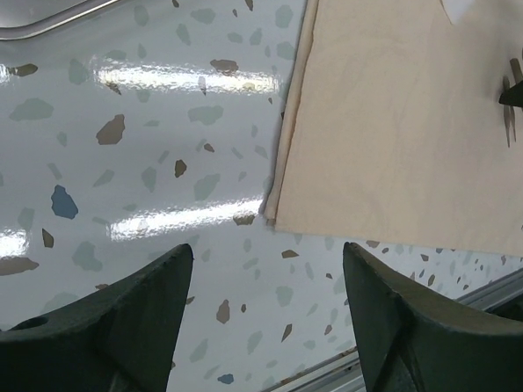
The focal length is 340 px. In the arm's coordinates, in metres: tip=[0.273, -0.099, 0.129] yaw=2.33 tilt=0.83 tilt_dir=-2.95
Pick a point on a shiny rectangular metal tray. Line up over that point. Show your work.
Shiny rectangular metal tray: pixel (38, 4)
Spot straight below the gripper: (190, 198)
Gap right in the image ~ -0.080 m
Gap up in the image ~ 0.116 m
Image right, in the arm's axes = (cos(yaw), sin(yaw)) = (cos(2.33), sin(2.33)) = (-0.688, 0.725)
Image up, in the arm's axes = (-sin(yaw), cos(yaw)) = (-0.725, -0.688)
Move = gap right * image right + gap up * image up = -0.080 * (-0.688, 0.725) + 0.116 * (-0.725, -0.688) = (-0.029, -0.138) m
New position = tip + move = (0.273, -0.099) + (-0.029, -0.138) = (0.244, -0.237) m
Length of the move = sqrt((-0.029)**2 + (-0.138)**2) = 0.141 m
Lined up before the move (within 0.02 m)? 0.141 >= 0.02, so no
